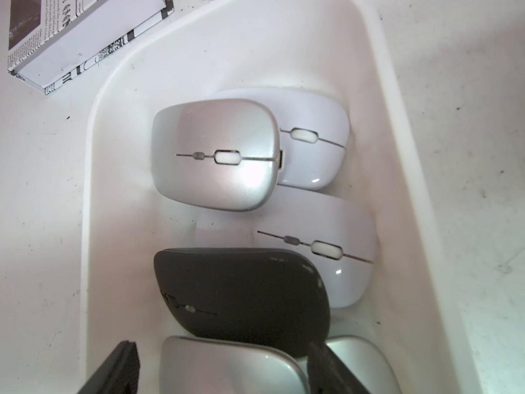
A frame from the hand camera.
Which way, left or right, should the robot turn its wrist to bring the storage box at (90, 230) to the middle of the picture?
Left
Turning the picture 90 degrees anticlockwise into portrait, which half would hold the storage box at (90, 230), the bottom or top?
Bottom
